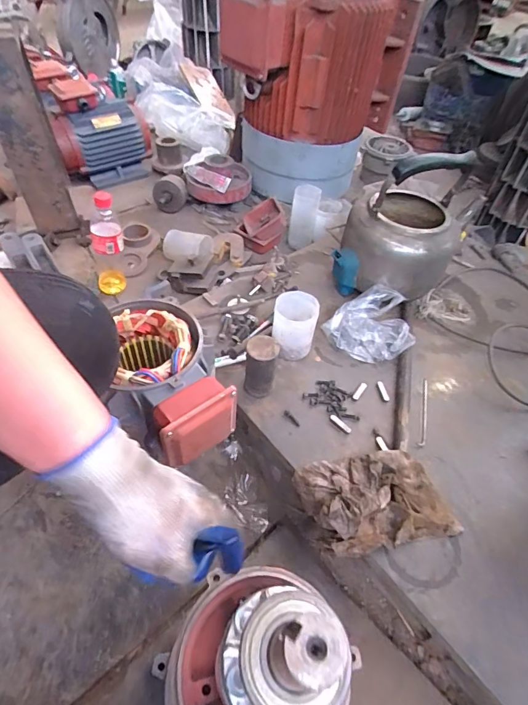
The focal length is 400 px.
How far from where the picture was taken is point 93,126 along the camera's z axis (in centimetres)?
110.9

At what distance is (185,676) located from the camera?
0.394m

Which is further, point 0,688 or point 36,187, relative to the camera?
point 36,187

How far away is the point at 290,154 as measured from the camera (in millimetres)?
1076

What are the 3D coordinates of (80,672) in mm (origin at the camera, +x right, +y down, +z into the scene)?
(-224, 390, 494)

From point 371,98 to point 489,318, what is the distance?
0.714 m

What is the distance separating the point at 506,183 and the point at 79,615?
136.7 cm

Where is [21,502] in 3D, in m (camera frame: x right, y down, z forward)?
(-0.367, 0.227, 0.612)

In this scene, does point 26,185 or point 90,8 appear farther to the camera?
point 90,8

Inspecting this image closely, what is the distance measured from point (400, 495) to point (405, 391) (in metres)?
0.187

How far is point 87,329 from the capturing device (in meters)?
0.385

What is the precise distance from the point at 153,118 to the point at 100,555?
51.86 inches

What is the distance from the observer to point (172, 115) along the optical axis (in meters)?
1.361

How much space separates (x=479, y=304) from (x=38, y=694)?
97.3 cm

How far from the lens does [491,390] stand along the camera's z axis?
72.6 cm

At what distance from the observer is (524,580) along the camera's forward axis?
20.91 inches

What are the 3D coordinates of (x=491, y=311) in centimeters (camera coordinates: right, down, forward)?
(48.6, -8.7, 86.3)

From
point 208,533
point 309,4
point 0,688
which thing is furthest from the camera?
point 309,4

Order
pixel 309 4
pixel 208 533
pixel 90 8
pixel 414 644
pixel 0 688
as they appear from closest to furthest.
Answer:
1. pixel 208 533
2. pixel 0 688
3. pixel 414 644
4. pixel 309 4
5. pixel 90 8

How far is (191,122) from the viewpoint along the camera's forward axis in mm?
1377

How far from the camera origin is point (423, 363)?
2.486ft

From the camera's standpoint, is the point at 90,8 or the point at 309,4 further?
the point at 90,8

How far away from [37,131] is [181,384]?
0.710 m
